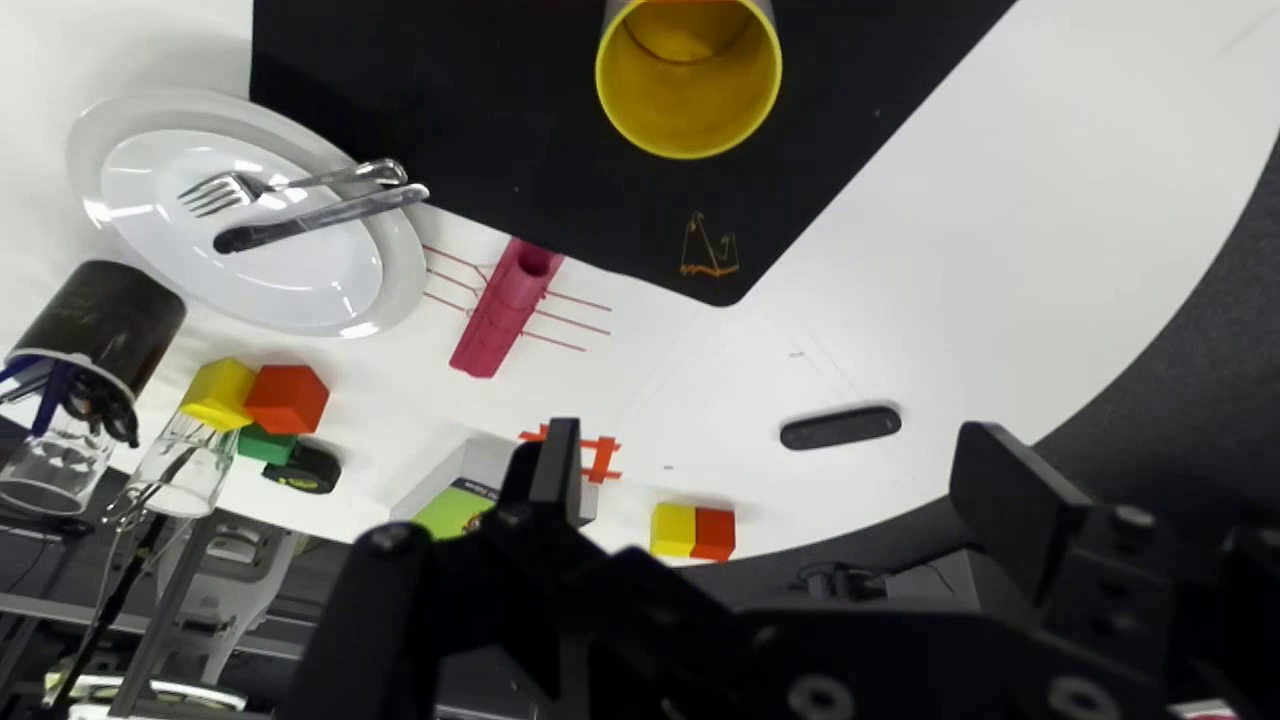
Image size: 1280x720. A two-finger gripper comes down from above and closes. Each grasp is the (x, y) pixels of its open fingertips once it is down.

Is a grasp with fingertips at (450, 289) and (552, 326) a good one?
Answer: Yes

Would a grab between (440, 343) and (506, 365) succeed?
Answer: No

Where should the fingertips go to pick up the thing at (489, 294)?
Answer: [[464, 299], [534, 325]]

